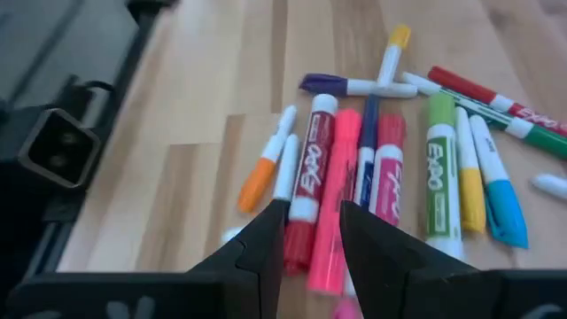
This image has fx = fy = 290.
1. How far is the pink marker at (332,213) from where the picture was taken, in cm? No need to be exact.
16
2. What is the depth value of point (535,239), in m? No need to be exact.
0.16
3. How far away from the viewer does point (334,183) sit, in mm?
173
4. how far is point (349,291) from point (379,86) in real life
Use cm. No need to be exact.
14
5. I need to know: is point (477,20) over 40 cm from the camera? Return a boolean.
False
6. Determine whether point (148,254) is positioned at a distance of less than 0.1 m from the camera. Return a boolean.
False
